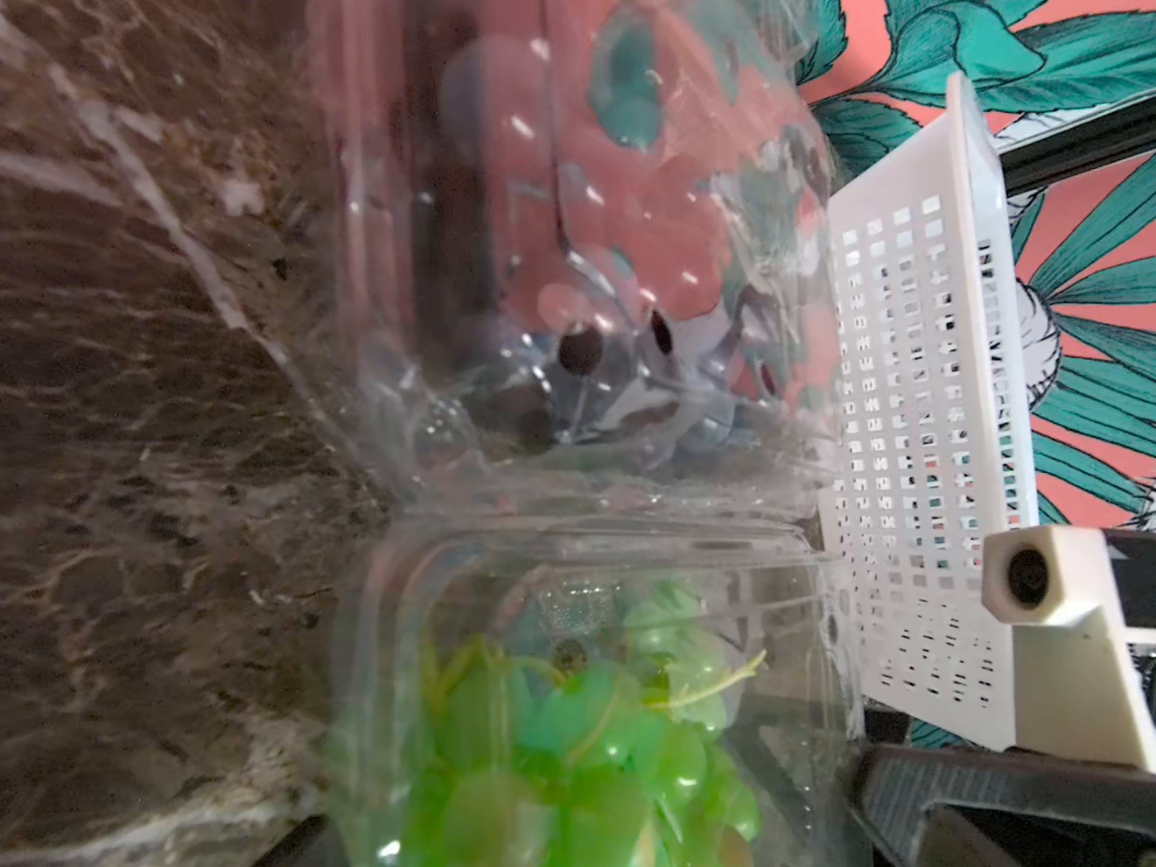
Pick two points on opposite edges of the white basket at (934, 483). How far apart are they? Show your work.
Real size ≈ 29.5 cm
Opposite edges: (929, 124), (929, 721)
Size in pixels = 721 - 124 = 597 px
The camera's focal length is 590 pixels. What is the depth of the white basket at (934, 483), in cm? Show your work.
Distance = focal length × real size / size in pixels = 590 × 29.5 / 597 = 29.2 cm
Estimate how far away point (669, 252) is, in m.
0.105
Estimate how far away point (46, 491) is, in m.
0.097
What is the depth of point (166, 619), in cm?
10.9
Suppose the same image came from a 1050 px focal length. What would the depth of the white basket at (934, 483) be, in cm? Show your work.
Distance = focal length × real size / size in pixels = 1050 × 29.5 / 597 = 51.9 cm
